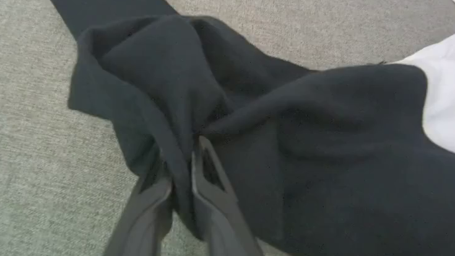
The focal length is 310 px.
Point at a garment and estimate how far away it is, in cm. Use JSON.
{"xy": [367, 201], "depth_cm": 12.9}
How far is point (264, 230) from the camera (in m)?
0.125
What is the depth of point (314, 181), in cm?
13.6
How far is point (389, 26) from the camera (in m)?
0.222
